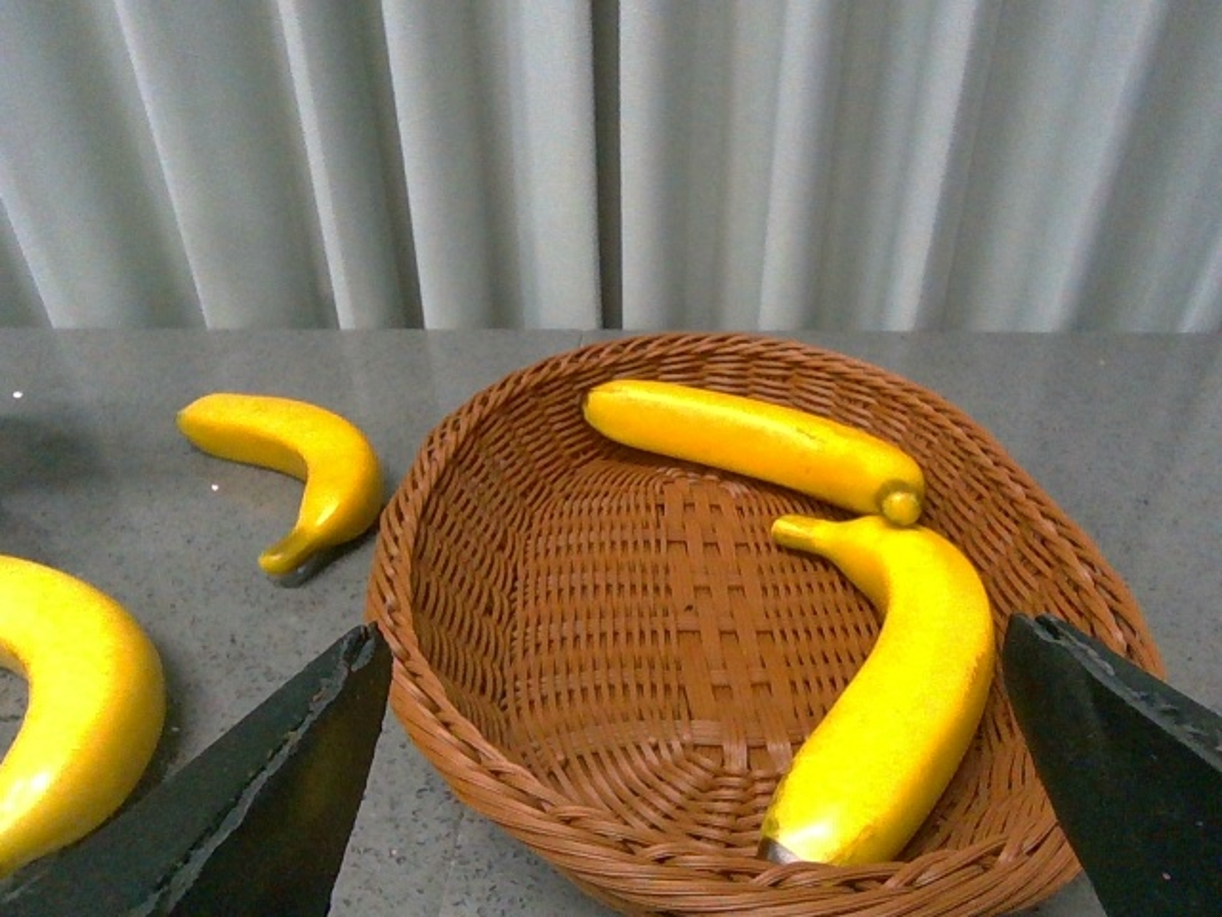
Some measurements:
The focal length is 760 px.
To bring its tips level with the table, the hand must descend 6 in.
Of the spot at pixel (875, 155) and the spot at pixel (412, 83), the spot at pixel (875, 155) is lower.
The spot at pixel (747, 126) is 6 in above the table.
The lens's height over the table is 9 in.
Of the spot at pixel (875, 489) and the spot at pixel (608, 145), the spot at pixel (875, 489) is lower.
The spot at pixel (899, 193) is 4 in above the table.
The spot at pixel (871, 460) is 2 in above the table.
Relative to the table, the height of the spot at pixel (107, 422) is 0 in.
